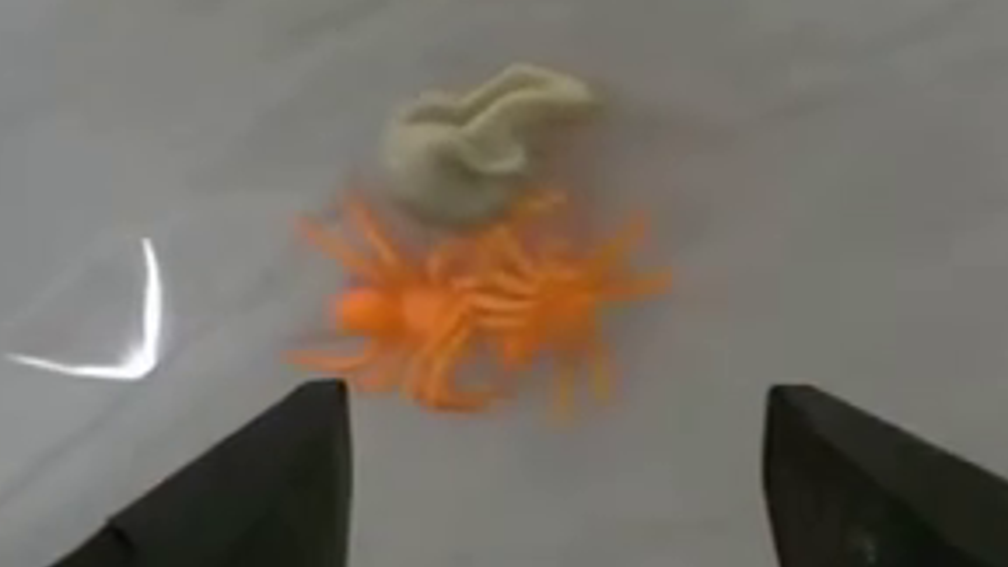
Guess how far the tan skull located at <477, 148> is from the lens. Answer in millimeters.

I'd say 139 mm.

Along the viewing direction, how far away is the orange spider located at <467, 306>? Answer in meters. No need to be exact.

Maybe 0.15 m.

